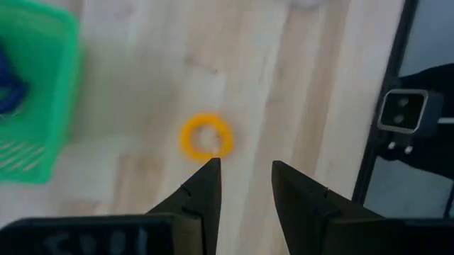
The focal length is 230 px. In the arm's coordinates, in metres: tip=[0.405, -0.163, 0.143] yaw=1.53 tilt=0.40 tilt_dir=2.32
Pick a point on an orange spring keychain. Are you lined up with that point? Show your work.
Orange spring keychain: at (208, 120)
Going straight down, the gripper lands at: (200, 138)
Offset right in the picture ~ 0.009 m
Offset up in the picture ~ 0.019 m
Picture right, in the arm's axes = (cos(yaw), sin(yaw)) = (cos(1.53), sin(1.53)) = (0.041, 0.999)
Picture up, in the arm's axes = (-sin(yaw), cos(yaw)) = (-0.999, 0.041)
Move = offset right * picture right + offset up * picture up = 0.009 * (0.041, 0.999) + 0.019 * (-0.999, 0.041) = (-0.019, 0.010) m
New position = tip + move = (0.405, -0.163) + (-0.019, 0.010) = (0.386, -0.153) m
Length of the move = sqrt((-0.019)**2 + 0.010**2) = 0.021 m
Lined up (within 0.02 m)? 0.021 >= 0.02, so no
